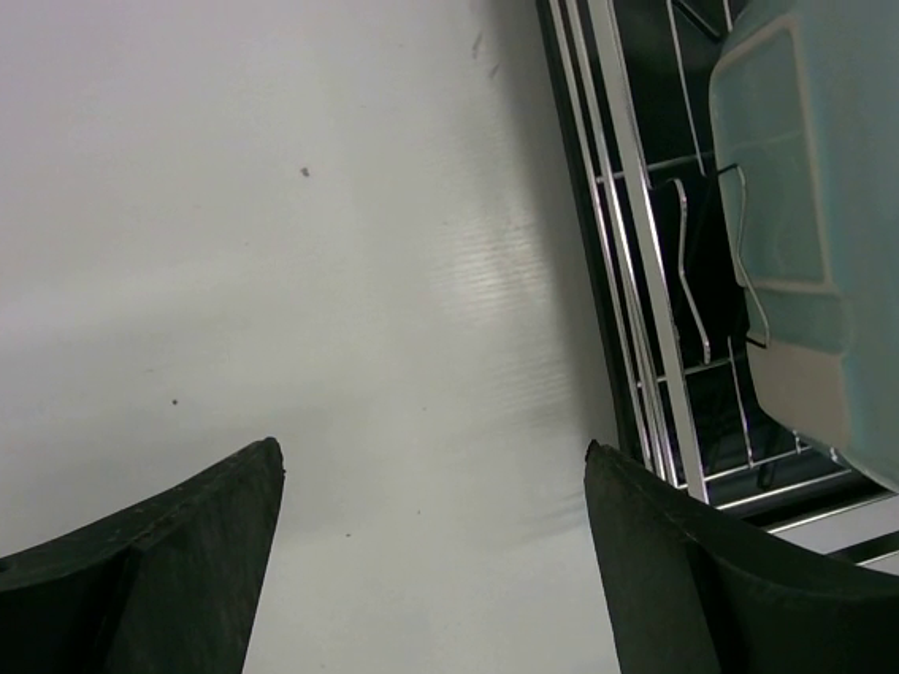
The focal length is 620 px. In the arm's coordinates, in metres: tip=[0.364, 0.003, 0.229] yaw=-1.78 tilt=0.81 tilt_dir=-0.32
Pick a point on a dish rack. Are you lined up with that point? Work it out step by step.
Dish rack: pixel (650, 48)
Going straight down, the gripper lands at: (408, 390)
Error right in the picture ≈ 0.123 m
Error up in the picture ≈ 0.174 m
Picture right, in the arm's axes = (cos(yaw), sin(yaw)) = (cos(-1.78), sin(-1.78)) = (-0.208, -0.978)
Picture up, in the arm's axes = (-sin(yaw), cos(yaw)) = (0.978, -0.208)
Move = error right · picture right + error up · picture up = 0.123 · (-0.208, -0.978) + 0.174 · (0.978, -0.208) = (0.145, -0.156) m
Target = tip + move = (0.364, 0.003) + (0.145, -0.156) = (0.509, -0.153) m
Length of the move = √(0.145² + (-0.156)²) = 0.213 m
Lined up (within 0.02 m)? 0.213 ≥ 0.02, so no
